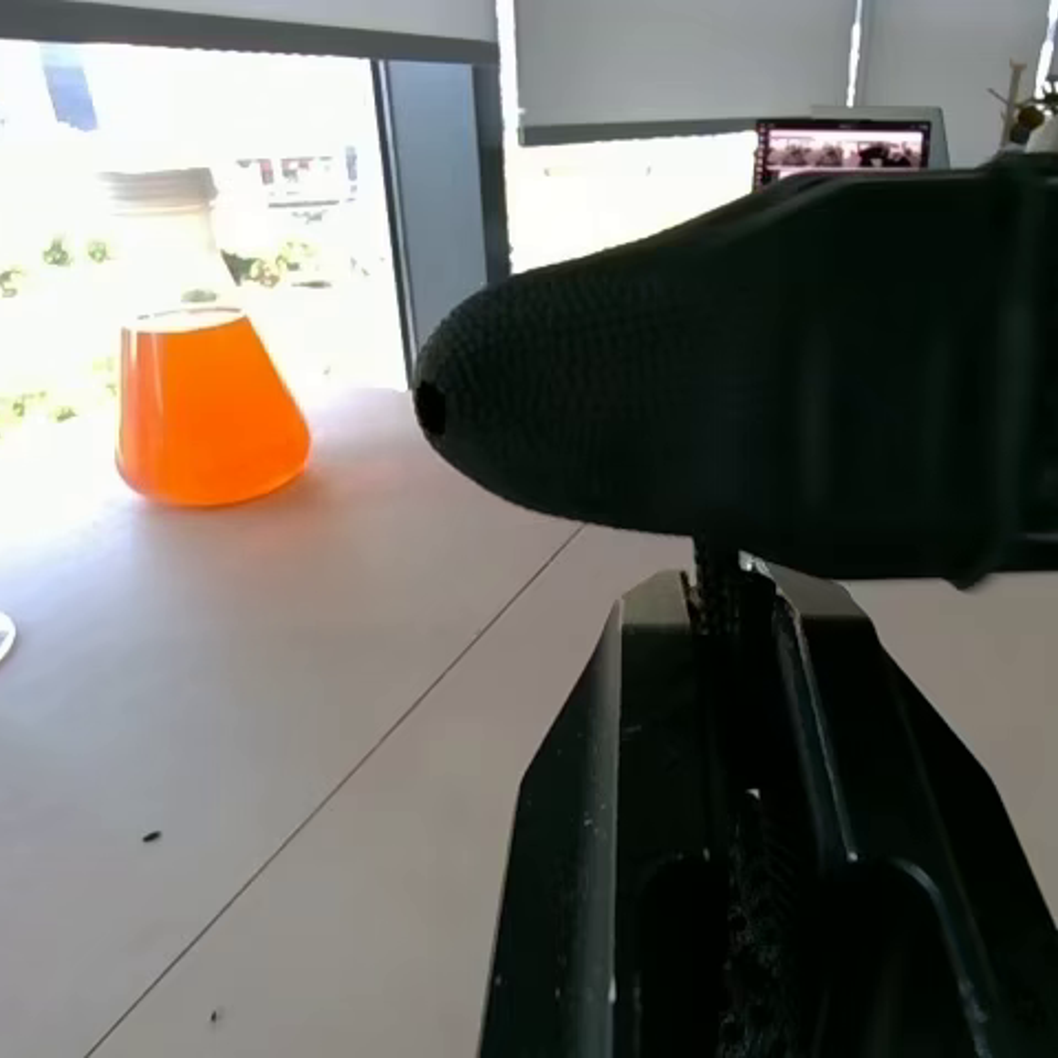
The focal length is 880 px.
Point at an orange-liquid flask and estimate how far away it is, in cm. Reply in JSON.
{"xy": [212, 430], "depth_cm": 46.2}
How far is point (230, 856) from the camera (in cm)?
25.4
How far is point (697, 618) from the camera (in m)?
0.08
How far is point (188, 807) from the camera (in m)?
0.27
